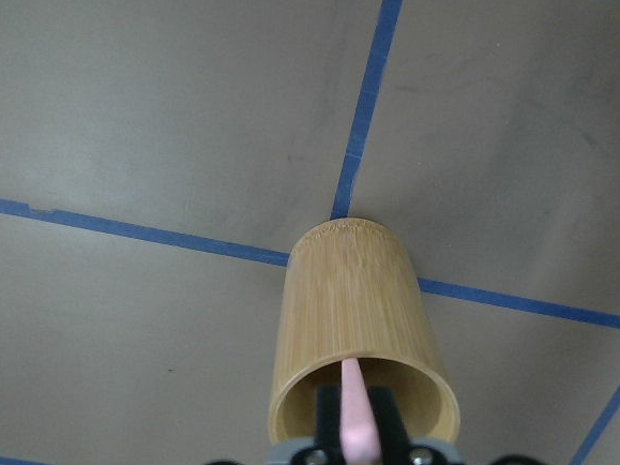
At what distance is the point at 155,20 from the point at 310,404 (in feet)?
0.703

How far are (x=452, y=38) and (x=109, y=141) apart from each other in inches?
7.82

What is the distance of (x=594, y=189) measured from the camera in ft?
0.963

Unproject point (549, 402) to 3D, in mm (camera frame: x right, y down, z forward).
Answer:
(179, 127, 368)

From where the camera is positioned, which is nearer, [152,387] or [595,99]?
[595,99]

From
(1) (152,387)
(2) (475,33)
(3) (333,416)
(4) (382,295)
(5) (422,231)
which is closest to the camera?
(3) (333,416)

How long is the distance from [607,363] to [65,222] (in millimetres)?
380

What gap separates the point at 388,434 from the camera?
4.98 inches

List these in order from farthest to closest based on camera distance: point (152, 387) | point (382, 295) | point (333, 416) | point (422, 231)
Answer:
1. point (152, 387)
2. point (422, 231)
3. point (382, 295)
4. point (333, 416)

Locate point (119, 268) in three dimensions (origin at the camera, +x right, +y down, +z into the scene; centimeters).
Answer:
(-12.5, 2.3, 32.7)

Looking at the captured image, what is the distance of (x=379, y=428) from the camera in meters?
0.131

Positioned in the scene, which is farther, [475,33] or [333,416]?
[475,33]

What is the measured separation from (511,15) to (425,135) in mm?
73

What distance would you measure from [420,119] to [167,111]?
0.142 m

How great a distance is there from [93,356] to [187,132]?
185mm

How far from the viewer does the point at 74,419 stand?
38.9cm

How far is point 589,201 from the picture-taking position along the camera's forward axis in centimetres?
29.7

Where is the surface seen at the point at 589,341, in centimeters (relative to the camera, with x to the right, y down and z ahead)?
(19.4, 7.6, 34.2)

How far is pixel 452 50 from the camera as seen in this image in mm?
263

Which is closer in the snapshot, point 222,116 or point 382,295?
point 382,295

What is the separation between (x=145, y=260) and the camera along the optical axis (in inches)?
12.75

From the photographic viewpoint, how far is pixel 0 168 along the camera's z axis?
0.299m

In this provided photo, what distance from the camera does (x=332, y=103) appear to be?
10.89 inches
